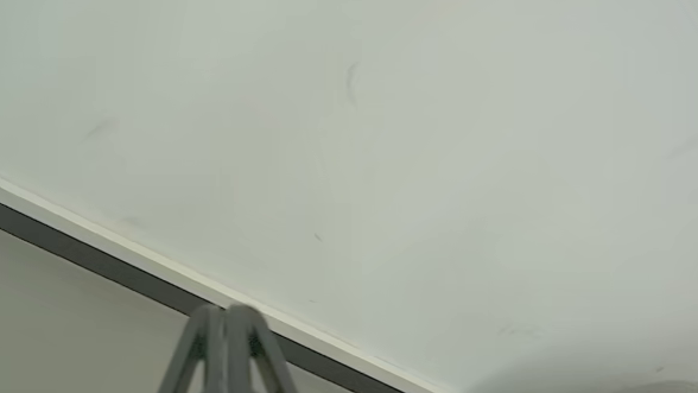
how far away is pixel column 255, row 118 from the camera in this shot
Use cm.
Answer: 62.4cm
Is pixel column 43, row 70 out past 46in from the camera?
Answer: No
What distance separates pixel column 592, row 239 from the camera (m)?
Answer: 0.725m
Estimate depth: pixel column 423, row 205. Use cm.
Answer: 69.2cm
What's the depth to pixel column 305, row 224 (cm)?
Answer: 69.6cm
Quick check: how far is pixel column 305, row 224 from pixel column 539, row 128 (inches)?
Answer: 10.2in
